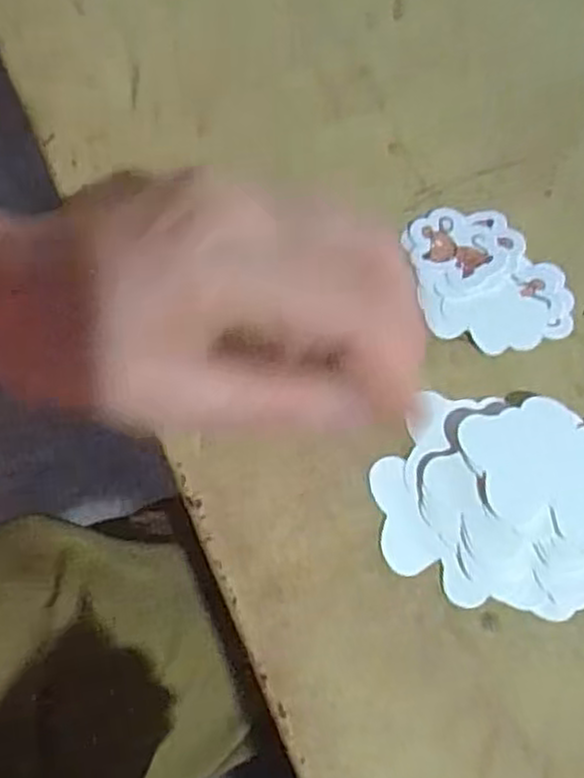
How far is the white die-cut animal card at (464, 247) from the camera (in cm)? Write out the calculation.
Edge pixels: (404, 246), (526, 246)
Real size ≈ 5.2 cm
Apparent size = 526 − 404 = 122 px
Focal length ≈ 760 px
Depth = focal length × real size / apparent size = 760 × 5.2 / 122 = 32.4 cm
